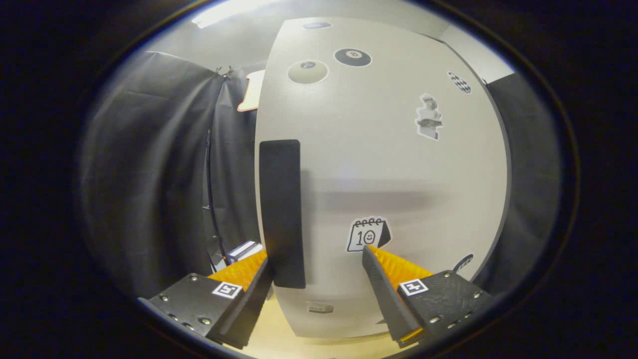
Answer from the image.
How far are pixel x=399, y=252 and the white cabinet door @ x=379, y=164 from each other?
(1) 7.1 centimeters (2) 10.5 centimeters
2
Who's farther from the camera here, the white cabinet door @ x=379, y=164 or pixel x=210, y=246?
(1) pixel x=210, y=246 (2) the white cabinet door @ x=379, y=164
1
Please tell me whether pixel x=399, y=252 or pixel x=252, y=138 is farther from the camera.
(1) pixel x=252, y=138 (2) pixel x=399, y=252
1
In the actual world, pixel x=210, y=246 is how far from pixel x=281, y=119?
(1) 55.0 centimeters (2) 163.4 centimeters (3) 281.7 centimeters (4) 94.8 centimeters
4
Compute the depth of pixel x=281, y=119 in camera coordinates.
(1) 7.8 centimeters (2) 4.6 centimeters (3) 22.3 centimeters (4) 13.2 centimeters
4
